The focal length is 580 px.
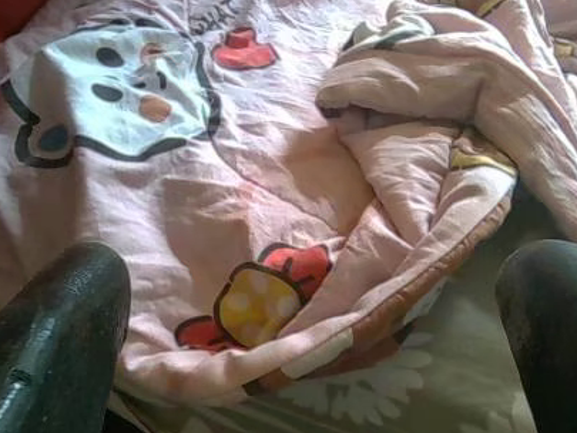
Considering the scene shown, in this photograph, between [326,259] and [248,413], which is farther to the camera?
[248,413]

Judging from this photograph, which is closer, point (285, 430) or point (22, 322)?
point (22, 322)

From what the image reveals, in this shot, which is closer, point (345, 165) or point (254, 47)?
point (345, 165)

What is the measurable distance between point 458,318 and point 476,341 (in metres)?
0.018

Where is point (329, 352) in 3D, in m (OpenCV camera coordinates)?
(0.022, 0.074, 0.308)

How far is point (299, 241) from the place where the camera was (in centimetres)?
37.2

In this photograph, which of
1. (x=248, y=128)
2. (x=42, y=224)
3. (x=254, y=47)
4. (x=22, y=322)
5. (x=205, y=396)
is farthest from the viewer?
(x=254, y=47)

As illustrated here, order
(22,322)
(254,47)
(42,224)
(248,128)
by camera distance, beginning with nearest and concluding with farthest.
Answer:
(22,322) < (42,224) < (248,128) < (254,47)

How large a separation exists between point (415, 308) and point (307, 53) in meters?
0.339

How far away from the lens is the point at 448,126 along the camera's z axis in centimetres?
40.5

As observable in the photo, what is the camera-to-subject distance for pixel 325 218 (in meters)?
0.396

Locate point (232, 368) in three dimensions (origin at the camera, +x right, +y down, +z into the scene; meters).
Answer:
(-0.032, 0.086, 0.322)

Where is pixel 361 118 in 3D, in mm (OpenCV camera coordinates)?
(53, -71, 431)

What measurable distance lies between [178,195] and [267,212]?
0.066m

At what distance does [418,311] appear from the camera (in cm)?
33.6

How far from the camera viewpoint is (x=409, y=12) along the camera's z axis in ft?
1.671

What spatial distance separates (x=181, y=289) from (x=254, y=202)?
0.076 m

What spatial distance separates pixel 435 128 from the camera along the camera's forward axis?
0.400 m

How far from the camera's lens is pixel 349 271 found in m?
0.341

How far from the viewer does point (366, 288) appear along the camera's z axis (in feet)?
1.099

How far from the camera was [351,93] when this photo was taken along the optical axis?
0.417 metres

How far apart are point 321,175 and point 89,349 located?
35.5cm

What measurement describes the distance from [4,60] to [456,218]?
443 millimetres
